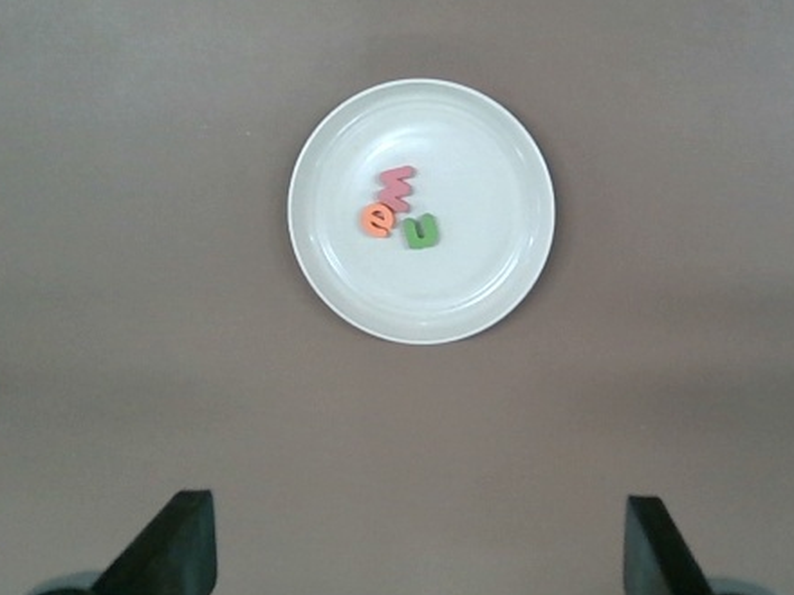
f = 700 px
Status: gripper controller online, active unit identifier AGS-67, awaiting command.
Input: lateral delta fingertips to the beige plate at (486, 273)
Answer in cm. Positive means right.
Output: 2.6
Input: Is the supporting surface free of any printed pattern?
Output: Yes, it is plain.
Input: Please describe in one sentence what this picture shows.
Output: A round, pale plate holding a few small, colourful letter-shaped pieces rests on a plain brownish-grey surface, with two dark gripper fingers visible at the lower edge.
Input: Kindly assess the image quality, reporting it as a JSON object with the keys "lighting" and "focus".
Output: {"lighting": "soft and somewhat dim", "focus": "slightly soft"}
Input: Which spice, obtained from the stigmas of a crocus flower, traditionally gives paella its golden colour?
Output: Saffron
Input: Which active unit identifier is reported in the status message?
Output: AGS-67
